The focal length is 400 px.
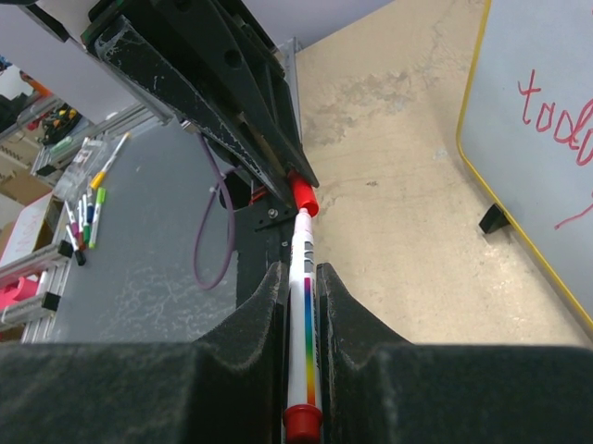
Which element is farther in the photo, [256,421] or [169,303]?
[169,303]

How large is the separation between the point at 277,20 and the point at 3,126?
130.7 centimetres

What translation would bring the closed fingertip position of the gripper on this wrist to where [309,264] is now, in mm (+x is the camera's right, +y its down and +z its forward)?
(3, -11, 13)

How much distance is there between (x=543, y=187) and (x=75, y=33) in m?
0.336

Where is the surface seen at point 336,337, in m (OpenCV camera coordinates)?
(0.008, 0.024, 0.082)

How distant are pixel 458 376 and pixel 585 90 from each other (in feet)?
0.987

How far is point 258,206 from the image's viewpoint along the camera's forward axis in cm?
57.9

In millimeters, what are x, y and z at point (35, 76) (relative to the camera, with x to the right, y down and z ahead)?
(-582, -326, 912)

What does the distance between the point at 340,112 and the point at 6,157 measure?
103.98 inches

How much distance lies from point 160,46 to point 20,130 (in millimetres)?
1639

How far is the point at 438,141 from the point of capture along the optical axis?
482mm

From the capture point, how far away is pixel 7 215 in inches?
88.94

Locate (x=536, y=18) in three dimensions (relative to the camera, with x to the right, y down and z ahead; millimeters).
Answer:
(172, -145, 281)

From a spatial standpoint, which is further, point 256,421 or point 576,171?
point 576,171

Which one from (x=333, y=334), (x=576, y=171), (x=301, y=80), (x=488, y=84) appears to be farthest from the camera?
(x=301, y=80)

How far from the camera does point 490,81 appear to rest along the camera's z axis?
1.149ft

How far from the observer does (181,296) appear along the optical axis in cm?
57.7

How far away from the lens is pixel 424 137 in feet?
1.627

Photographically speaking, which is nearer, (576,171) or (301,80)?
(576,171)

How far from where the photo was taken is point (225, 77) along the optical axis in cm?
20.2

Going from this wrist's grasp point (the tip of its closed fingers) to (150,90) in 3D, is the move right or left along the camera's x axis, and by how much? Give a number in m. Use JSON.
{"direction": "left", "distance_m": 0.074}

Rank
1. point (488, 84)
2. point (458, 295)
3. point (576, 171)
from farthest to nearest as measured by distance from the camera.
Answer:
point (458, 295)
point (488, 84)
point (576, 171)

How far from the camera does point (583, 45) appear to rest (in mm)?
249

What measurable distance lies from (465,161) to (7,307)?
830mm

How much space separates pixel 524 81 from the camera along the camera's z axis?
308 mm

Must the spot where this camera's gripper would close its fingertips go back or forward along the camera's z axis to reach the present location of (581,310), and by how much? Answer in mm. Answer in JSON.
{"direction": "forward", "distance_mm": 162}

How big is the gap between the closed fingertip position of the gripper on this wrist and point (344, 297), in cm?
4.0
